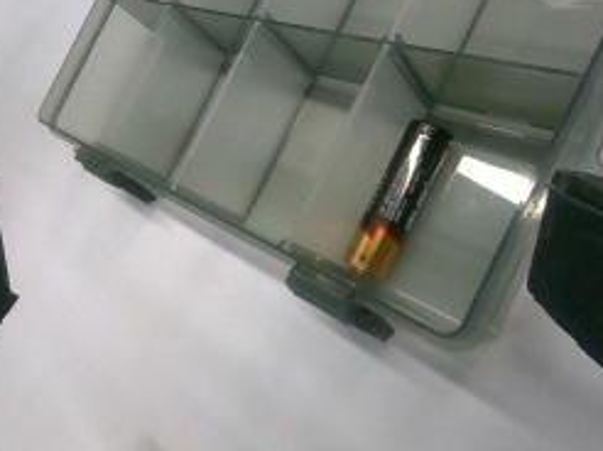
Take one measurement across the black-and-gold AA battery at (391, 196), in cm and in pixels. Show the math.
Actual size ≈ 1.4 cm
Endpoints: (375, 189), (417, 208)
Size in pixels = √((417 − 375)² + (208 − 189)²) = 46 px
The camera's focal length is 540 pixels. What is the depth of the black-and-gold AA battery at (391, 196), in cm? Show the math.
Depth = focal length × actual size / size in pixels = 540 × 1.4 / 46 = 16.4 cm
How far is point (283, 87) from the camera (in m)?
0.191
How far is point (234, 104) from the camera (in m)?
0.177
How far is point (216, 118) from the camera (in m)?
0.174
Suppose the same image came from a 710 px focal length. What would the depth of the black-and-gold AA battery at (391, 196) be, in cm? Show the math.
Depth = focal length × actual size / size in pixels = 710 × 1.4 / 46 = 21.6 cm
